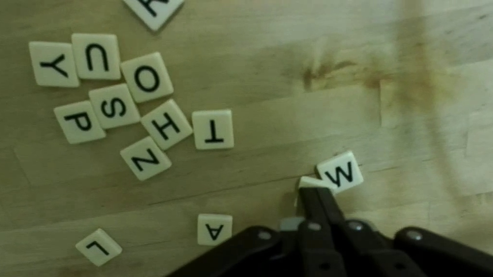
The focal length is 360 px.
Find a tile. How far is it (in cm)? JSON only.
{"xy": [50, 53], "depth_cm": 15.4}
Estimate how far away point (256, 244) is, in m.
0.115
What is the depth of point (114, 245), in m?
0.201
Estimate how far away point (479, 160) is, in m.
0.180
